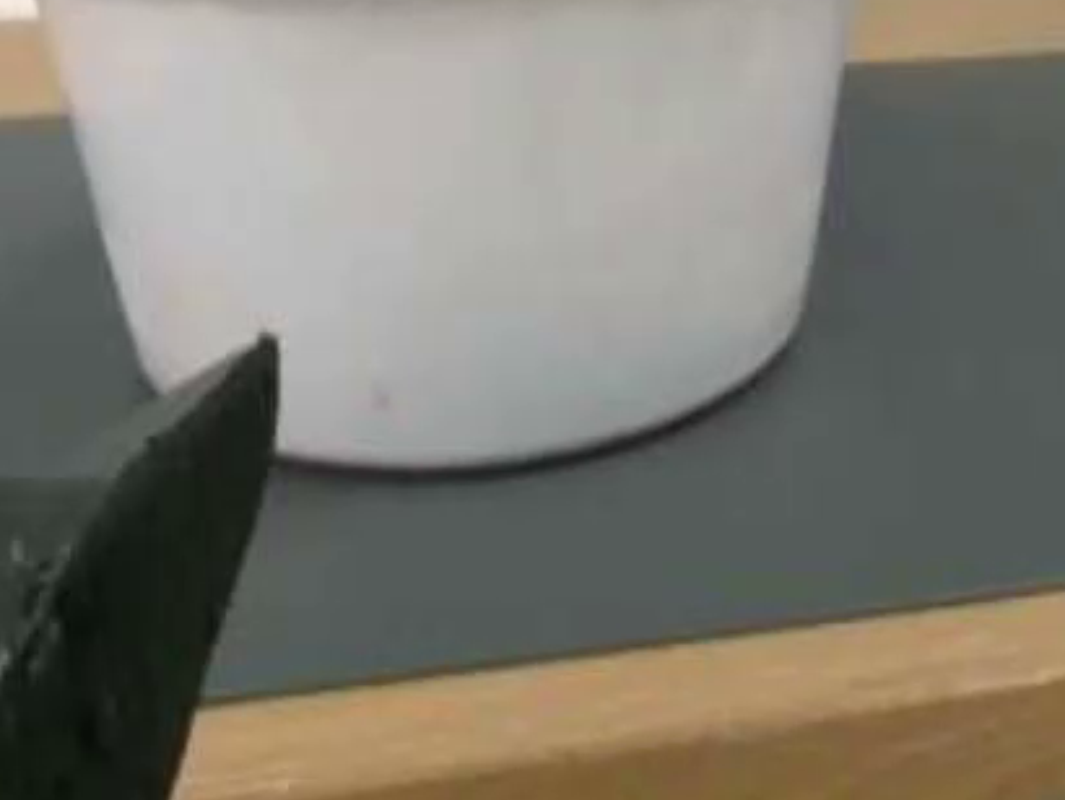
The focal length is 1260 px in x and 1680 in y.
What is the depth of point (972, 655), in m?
0.264
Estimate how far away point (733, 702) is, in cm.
25.5
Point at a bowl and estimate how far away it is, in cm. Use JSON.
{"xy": [453, 144], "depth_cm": 27.0}
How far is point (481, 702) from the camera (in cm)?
25.4
